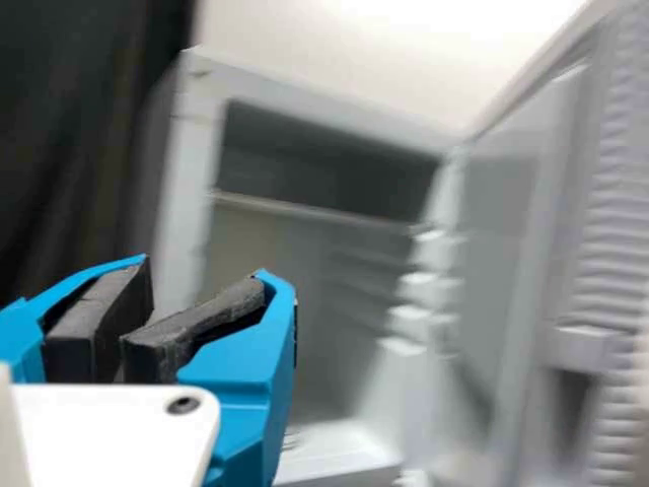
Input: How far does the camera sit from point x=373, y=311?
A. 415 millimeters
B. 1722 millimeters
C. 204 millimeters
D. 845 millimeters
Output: A. 415 millimeters
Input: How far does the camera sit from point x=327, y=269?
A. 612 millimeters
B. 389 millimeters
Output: B. 389 millimeters
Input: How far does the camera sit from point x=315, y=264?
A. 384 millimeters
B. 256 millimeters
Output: A. 384 millimeters
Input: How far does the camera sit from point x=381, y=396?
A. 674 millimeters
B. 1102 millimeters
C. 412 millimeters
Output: C. 412 millimeters
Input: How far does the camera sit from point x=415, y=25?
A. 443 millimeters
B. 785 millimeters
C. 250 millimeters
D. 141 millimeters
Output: B. 785 millimeters
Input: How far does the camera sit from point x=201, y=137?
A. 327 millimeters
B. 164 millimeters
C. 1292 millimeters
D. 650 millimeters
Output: A. 327 millimeters
